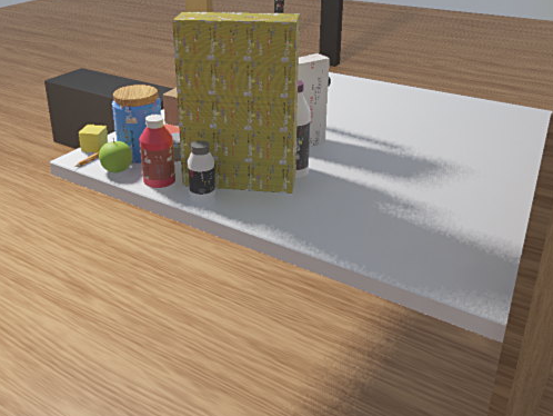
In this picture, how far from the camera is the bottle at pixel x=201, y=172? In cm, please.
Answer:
101.2 centimeters
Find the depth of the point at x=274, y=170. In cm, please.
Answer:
105.2 centimeters
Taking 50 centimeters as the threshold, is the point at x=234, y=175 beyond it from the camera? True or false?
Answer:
true
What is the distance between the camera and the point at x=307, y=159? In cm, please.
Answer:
111.7 centimeters
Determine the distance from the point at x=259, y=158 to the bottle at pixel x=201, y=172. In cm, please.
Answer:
10.2 centimeters
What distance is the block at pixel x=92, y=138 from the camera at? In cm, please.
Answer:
119.0 centimeters
